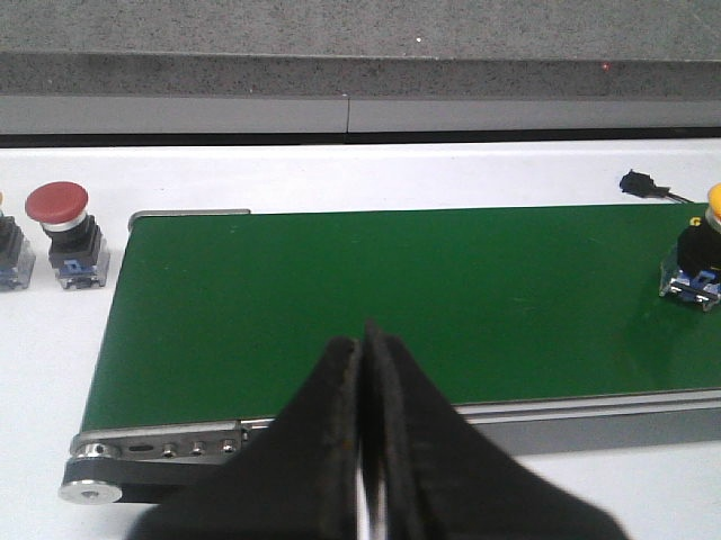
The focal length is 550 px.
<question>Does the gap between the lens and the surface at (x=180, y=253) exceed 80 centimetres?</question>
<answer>no</answer>
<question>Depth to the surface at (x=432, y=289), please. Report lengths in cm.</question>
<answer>about 35 centimetres</answer>
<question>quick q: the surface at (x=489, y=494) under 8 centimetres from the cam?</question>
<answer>yes</answer>
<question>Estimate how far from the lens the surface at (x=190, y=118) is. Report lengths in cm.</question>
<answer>about 52 centimetres</answer>
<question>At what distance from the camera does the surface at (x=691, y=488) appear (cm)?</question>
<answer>about 34 centimetres</answer>
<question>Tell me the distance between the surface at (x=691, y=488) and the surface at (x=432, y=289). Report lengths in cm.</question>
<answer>about 20 centimetres</answer>
